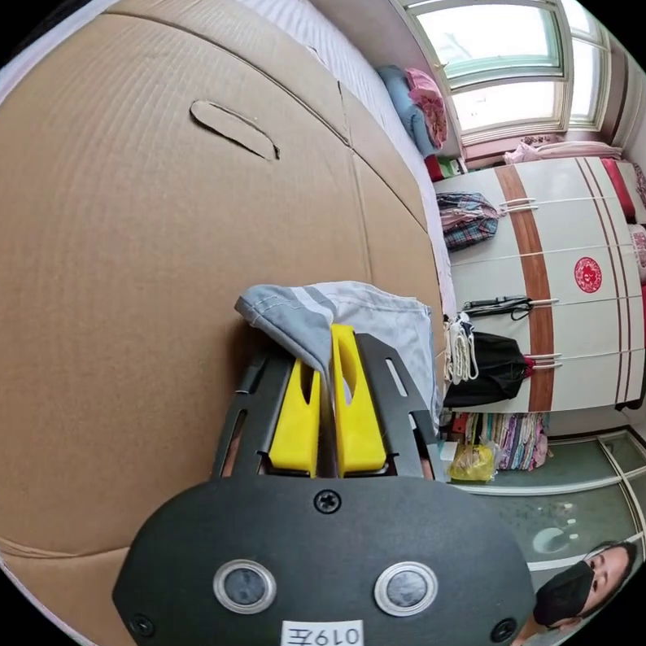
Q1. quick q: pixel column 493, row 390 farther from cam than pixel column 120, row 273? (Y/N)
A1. Y

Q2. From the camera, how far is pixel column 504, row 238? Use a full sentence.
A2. In camera coordinates, pixel column 504, row 238 has a depth of 2.01m.

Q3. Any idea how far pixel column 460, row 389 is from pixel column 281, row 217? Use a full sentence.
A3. Pixel column 281, row 217 lies at a distance from pixel column 460, row 389 of about 2.57m.

